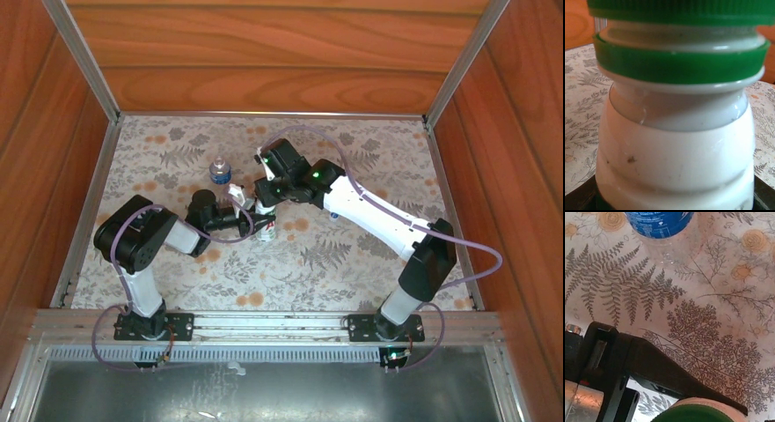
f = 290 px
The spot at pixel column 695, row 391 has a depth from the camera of 15.4 centimetres.
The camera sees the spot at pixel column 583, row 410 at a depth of 8.9 centimetres.
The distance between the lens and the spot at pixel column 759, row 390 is 27.8 centimetres.
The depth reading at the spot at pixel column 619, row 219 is 36.5 centimetres.
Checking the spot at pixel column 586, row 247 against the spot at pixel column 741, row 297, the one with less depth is the spot at pixel column 741, row 297.
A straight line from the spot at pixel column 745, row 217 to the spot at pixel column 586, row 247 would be 19.2 centimetres long.
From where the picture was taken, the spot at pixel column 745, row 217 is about 32.8 centimetres away.
